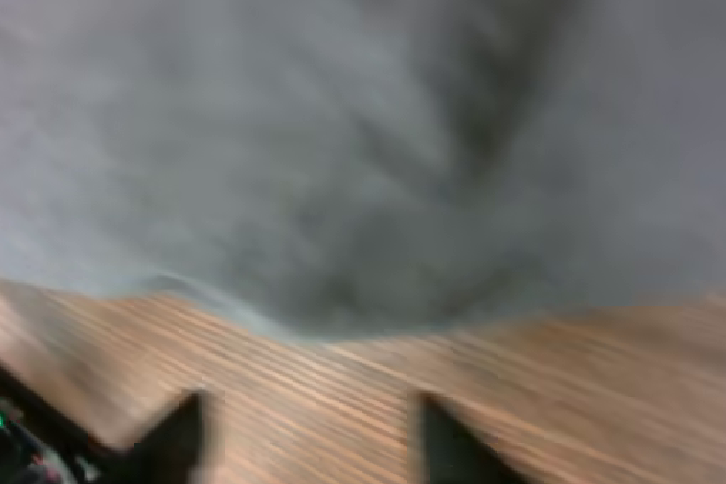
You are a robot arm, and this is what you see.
Query: In gripper-forward terms, how far away is the grey cloth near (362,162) from the tips (centimeters)? Just the number.
Result: 2.7
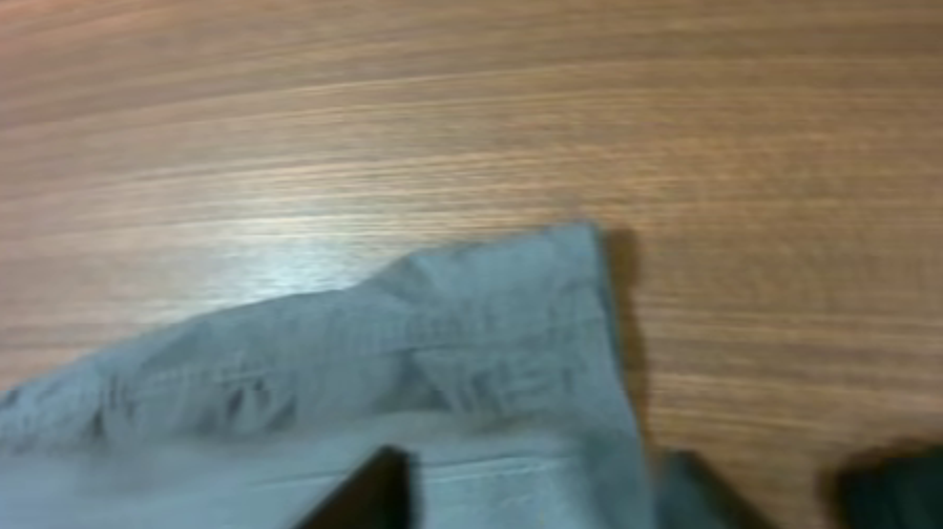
Query: In gripper-forward terms, how far away is the grey cloth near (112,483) from the tips (centimeters)? Just the number.
Result: 16.3
